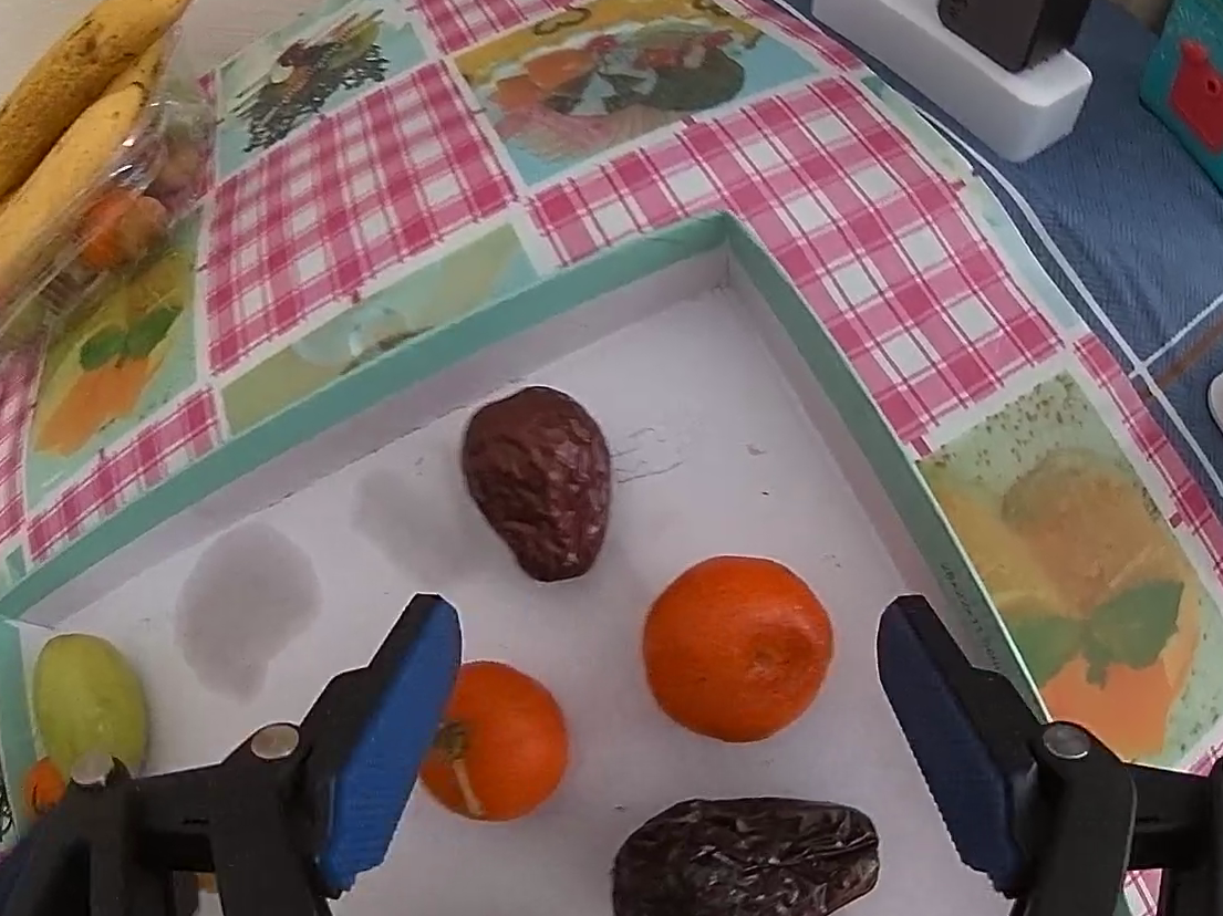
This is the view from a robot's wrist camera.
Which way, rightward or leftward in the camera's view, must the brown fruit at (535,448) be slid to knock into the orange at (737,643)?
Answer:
Rightward
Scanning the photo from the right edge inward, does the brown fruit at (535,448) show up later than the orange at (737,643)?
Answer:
Yes
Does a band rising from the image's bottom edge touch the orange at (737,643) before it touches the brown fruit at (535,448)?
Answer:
Yes
